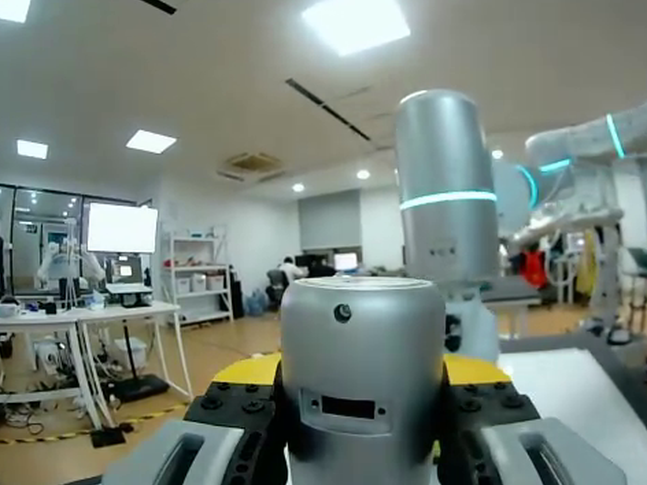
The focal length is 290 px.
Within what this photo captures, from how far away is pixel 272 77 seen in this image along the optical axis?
90.11 inches

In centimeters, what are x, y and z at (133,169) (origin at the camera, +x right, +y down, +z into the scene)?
(-319.8, -114.6, 396.6)

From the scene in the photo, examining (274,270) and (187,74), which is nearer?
(187,74)

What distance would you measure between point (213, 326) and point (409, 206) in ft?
15.189

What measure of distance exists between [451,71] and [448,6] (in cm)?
84.3

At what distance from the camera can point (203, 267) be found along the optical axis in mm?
4592

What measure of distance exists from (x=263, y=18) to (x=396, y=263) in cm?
425.9

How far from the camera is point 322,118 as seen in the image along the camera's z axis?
3.127 meters

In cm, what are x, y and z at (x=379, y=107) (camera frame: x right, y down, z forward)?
(57.0, -147.4, 288.4)

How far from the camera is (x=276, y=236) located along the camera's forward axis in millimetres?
5924

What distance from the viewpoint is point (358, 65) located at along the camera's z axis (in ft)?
7.083

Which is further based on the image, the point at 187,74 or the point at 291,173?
the point at 291,173

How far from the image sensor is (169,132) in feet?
10.020

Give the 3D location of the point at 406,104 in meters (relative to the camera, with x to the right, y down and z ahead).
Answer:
(0.079, -0.138, 0.258)

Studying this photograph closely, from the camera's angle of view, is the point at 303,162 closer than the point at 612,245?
No

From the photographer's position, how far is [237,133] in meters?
3.346

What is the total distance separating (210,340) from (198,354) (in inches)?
23.55

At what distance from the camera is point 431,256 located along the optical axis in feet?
0.804

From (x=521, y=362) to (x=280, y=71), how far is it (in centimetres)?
260.7

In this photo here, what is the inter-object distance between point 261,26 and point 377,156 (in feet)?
9.607

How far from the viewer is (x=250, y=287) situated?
5431 mm

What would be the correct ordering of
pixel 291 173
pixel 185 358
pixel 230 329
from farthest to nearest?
1. pixel 291 173
2. pixel 230 329
3. pixel 185 358

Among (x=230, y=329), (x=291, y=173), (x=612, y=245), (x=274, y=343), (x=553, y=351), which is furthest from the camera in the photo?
(x=291, y=173)
